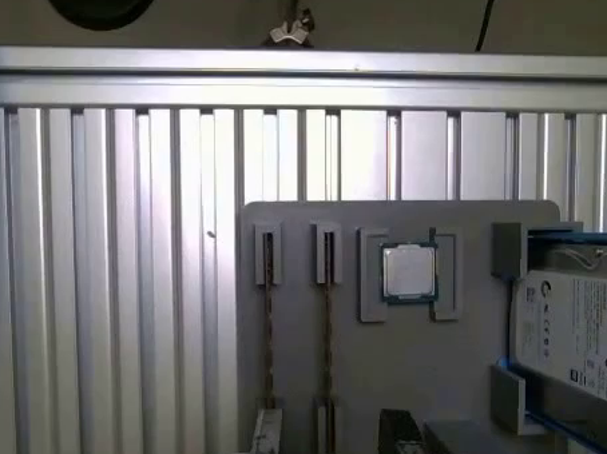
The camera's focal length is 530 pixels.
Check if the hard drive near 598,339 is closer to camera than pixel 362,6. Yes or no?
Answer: yes
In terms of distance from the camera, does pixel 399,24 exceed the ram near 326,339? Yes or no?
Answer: yes
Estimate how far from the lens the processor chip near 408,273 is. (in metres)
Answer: 0.325 metres
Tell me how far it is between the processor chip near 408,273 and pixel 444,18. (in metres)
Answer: 1.023 metres
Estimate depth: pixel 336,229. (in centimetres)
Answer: 31.1 centimetres
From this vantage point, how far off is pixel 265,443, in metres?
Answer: 0.126 metres
